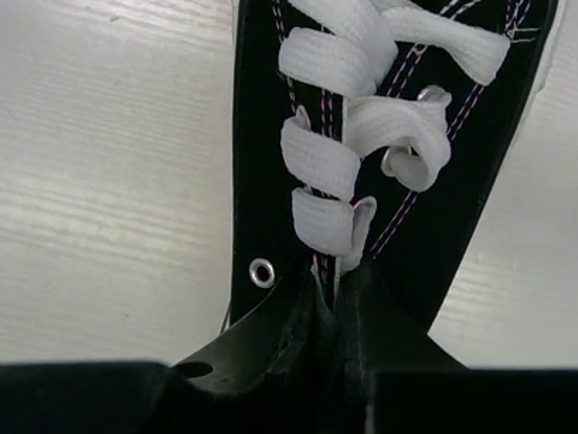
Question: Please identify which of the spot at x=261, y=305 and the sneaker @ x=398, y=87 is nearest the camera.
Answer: the spot at x=261, y=305

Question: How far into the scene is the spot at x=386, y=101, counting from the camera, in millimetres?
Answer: ~128 mm

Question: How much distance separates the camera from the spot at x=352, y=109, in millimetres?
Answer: ~128 mm

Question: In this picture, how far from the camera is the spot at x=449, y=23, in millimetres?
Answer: ~126 mm

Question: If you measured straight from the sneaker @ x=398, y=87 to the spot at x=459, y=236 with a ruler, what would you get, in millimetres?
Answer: ~45 mm

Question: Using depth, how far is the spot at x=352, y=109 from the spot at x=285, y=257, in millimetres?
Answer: ~41 mm

